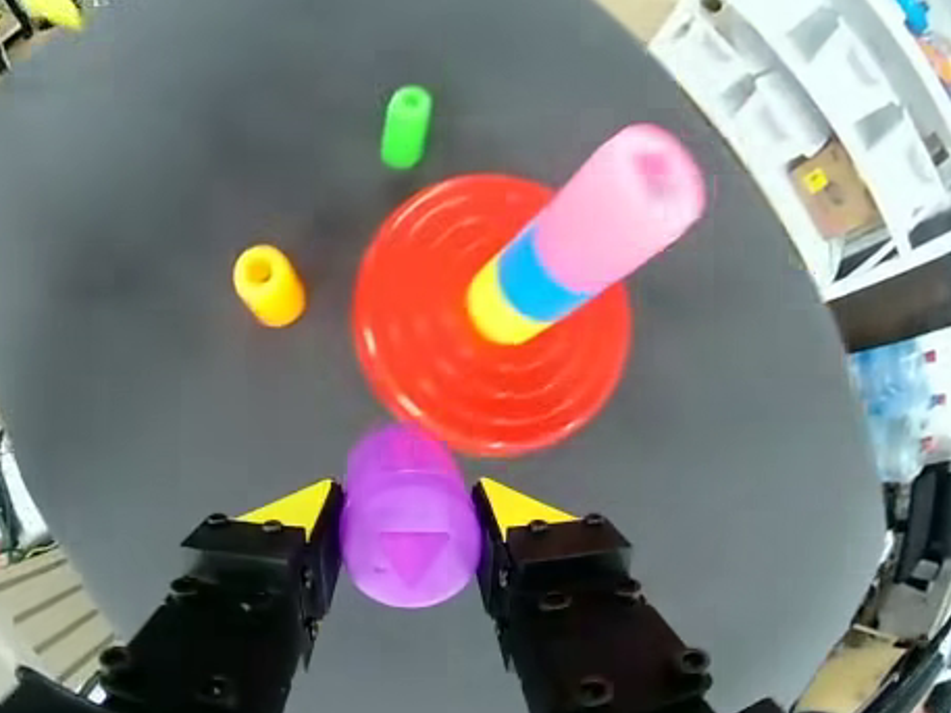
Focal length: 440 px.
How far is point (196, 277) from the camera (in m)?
0.25
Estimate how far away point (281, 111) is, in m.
0.28
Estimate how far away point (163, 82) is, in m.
0.28
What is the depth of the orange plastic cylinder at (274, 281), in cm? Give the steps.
Real size ≈ 2.9 cm
Opposite edges: (246, 303), (293, 268)
Size in pixels = √((293 - 246)² + (303 - 268)²) = 59 px
Depth = focal length · real size / size in pixels = 440 · 2.9 / 59 = 21.6 cm
